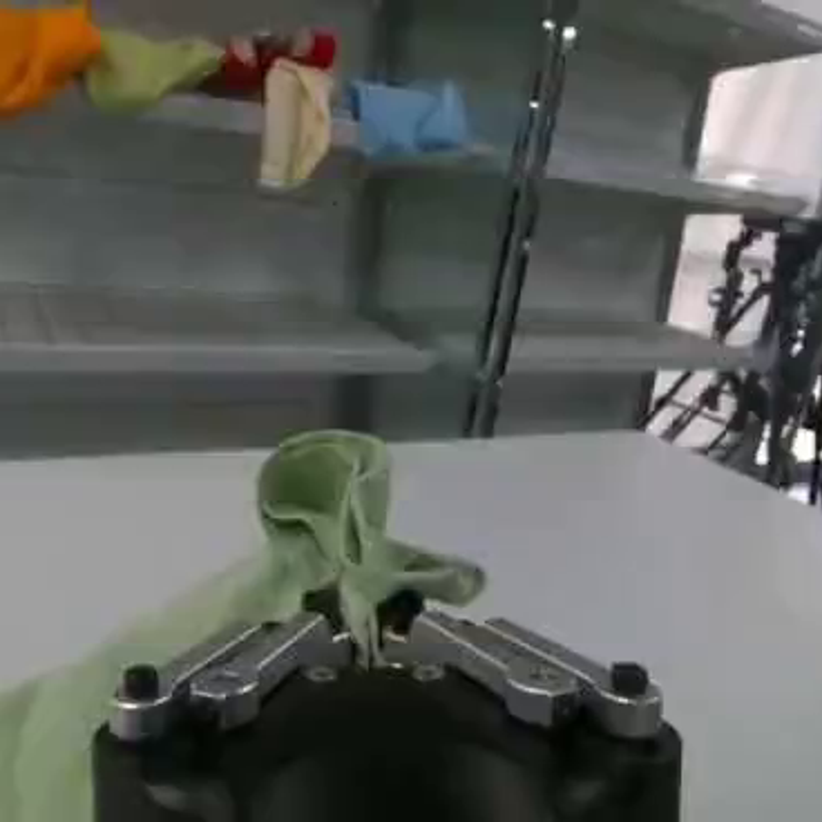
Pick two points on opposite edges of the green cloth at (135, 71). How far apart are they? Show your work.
Physical size ~ 14.3 cm
Edges: (89, 67), (202, 79)
Size in the image = sqrt((202 - 89)**2 + (79 - 67)**2) = 114 px
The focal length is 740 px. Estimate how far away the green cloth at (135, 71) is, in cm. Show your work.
Depth = focal length * physical size / size in the image = 740 * 14.3 / 114 = 92.8 cm
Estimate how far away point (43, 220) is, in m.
1.310
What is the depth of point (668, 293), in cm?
202.1
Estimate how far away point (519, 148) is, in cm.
113.9
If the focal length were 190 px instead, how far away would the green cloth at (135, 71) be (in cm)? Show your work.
Depth = focal length * physical size / size in the image = 190 * 14.3 / 114 = 23.8 cm
